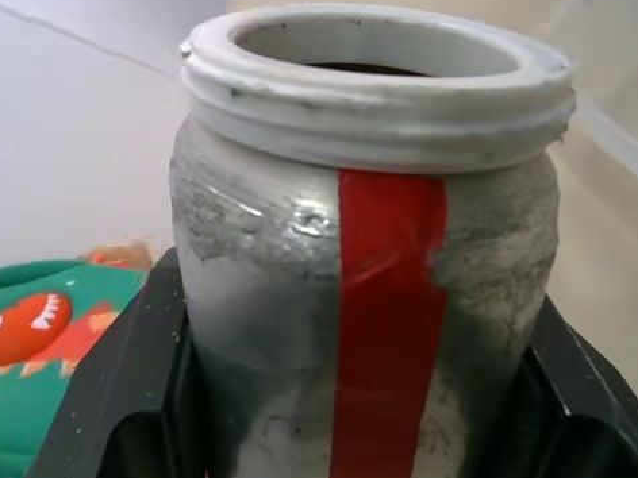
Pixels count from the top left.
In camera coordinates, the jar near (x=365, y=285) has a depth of 5.4 cm.
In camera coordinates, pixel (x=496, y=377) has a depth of 6.3 cm.
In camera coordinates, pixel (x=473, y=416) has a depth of 6.4 cm.
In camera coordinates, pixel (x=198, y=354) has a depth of 6.6 cm.
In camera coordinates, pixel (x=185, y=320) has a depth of 6.7 cm.
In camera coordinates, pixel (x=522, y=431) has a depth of 6.5 cm.
